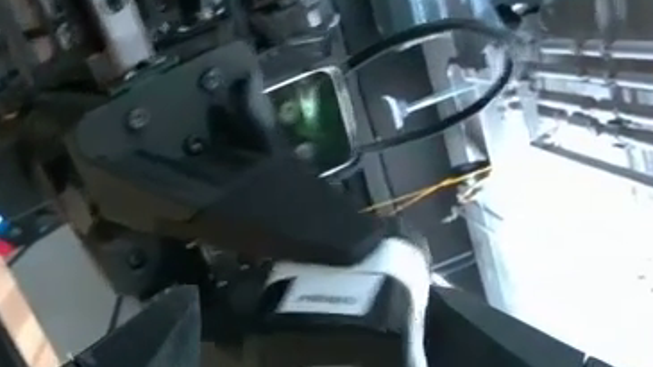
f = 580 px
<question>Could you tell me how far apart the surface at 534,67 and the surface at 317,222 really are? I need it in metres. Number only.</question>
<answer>3.70</answer>
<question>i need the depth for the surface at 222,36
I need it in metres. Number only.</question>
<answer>0.17</answer>
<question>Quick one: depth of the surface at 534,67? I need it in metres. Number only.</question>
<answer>3.56</answer>
